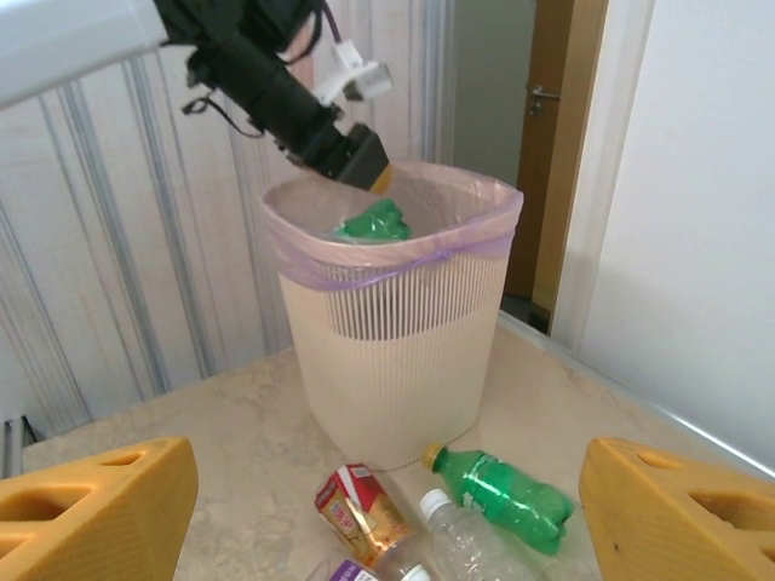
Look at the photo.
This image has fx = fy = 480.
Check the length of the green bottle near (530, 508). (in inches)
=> 6.1 inches
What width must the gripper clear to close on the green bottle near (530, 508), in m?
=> 0.057 meters
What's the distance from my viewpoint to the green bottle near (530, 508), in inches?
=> 18.3 inches
